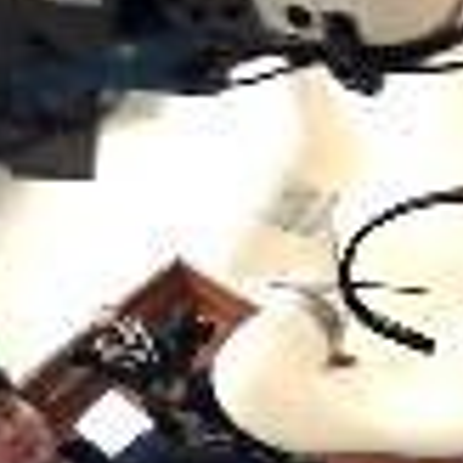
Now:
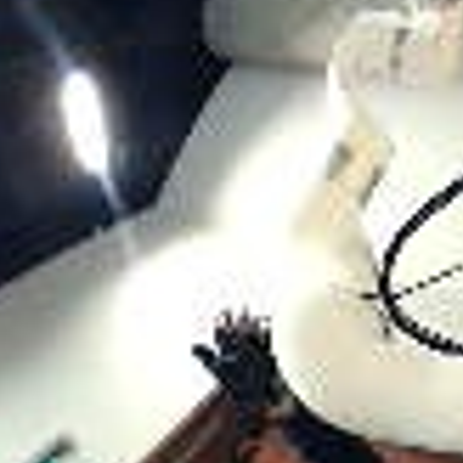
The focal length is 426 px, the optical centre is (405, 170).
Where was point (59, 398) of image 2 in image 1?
out of view
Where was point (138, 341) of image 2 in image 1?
[67, 225]
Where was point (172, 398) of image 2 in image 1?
[93, 285]
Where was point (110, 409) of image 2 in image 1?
[28, 290]
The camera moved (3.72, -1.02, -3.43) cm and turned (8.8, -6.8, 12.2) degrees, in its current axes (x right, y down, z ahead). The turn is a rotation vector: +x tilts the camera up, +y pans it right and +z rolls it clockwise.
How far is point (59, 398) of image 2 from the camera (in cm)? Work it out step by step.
Match in image 1: out of view, so can't triangulate
Depth ≈ 118.4 cm
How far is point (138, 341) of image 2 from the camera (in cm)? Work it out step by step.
Match in image 1: (67, 225)
Lens distortion: too large to triangulate
Depth ≈ 150.0 cm
